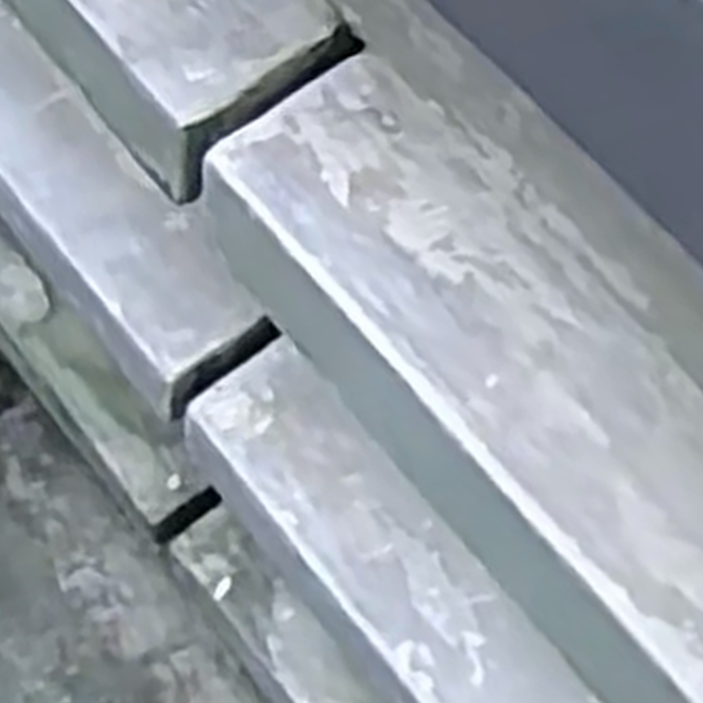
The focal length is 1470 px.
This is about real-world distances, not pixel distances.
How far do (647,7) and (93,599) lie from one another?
4.431 feet

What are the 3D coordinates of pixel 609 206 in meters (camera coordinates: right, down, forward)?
(0.094, -0.054, 0.551)

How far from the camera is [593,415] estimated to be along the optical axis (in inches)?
22.41

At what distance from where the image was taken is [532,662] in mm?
815

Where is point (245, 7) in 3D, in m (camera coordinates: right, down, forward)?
(-0.045, -0.150, 0.628)

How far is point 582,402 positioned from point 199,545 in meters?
0.585

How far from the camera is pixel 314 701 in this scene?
107.3 cm

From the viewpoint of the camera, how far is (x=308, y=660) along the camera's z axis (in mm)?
1081

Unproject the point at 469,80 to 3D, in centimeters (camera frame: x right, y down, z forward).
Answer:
(4.6, -10.5, 57.2)

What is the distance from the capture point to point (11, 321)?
3.808 feet

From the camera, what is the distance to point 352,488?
838mm

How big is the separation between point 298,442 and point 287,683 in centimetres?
29.9

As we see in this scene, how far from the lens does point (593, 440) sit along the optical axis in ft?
1.857

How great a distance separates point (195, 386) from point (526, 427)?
34.3cm

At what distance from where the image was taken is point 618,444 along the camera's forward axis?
1.860 ft

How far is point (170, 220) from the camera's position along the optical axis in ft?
2.914
